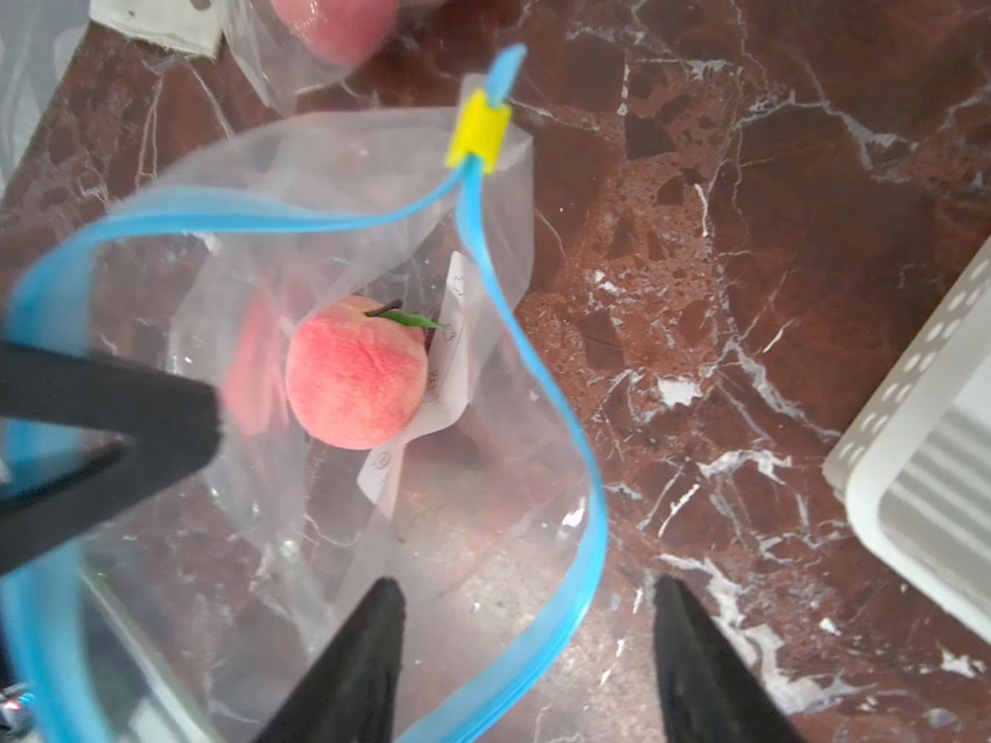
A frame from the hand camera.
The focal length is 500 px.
Prompt: Fingertips to the white basket at <989, 466>, what's the distance? In cm, please. Reply in plain English.
Response: The straight-line distance between the gripper tips and the white basket at <989, 466> is 23.9 centimetres.

Prompt: Which way is the peach at <354, 377> from the gripper, left or right? Reply in plain English.
Response: To center on the peach at <354, 377>, the arm must translate left.

Prompt: Given the gripper's current pointing direction, how far ahead of the fingertips is the peach at <354, 377>? In cm, please. Reply in plain English.
Response: Measured along the approach axis, the fingertips are short of the peach at <354, 377> by 13.9 centimetres.

